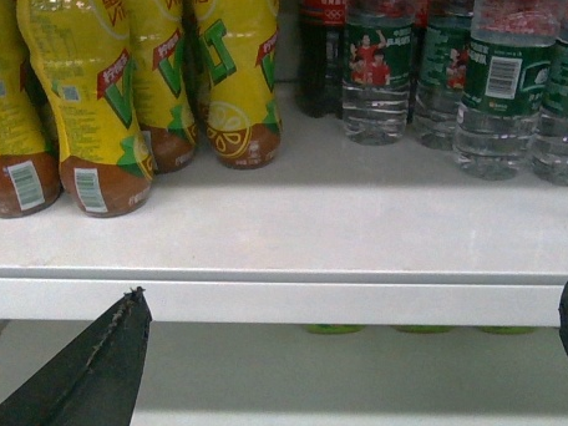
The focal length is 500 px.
- How far is the cola bottle from the end of the gripper fingers (inches)? No need to be exact.
- 17 inches
- Is the lemon tea bottles on the left or right of the gripper as seen in the photo?
- Left
- Along the gripper's pointing direction, would the lemon tea bottles lie beyond a 4.2 inches advance?
- Yes
